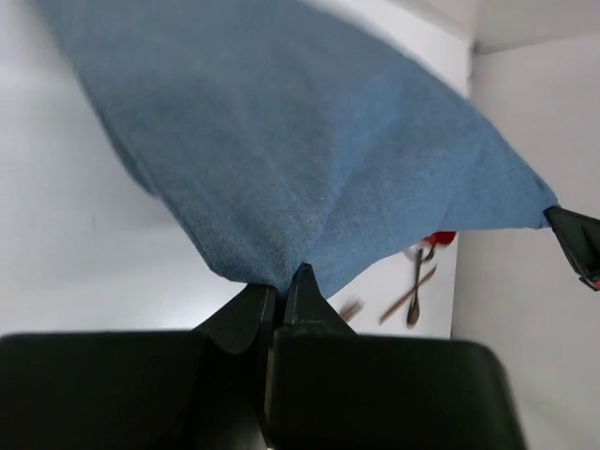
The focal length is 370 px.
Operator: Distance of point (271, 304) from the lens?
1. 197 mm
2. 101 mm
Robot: 2
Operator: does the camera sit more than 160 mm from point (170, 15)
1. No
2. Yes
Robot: 2
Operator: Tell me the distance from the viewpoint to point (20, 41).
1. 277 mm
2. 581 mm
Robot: 1
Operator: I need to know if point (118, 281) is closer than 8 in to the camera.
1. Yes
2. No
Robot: 2
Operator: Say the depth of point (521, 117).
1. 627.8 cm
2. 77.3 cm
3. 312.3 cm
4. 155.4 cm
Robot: 2
